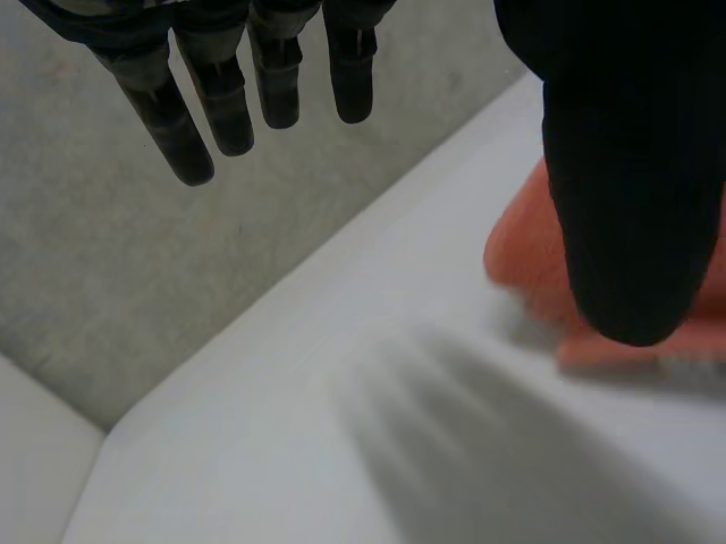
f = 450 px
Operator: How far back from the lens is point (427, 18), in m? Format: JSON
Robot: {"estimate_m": 0.691}
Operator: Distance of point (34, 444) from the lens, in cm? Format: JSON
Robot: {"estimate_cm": 53.5}
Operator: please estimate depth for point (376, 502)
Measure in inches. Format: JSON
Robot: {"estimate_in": 10.6}
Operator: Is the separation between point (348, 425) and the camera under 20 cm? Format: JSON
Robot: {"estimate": false}
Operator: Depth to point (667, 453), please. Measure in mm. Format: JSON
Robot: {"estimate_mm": 197}
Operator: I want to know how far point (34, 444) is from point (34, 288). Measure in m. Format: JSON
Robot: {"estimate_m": 0.209}
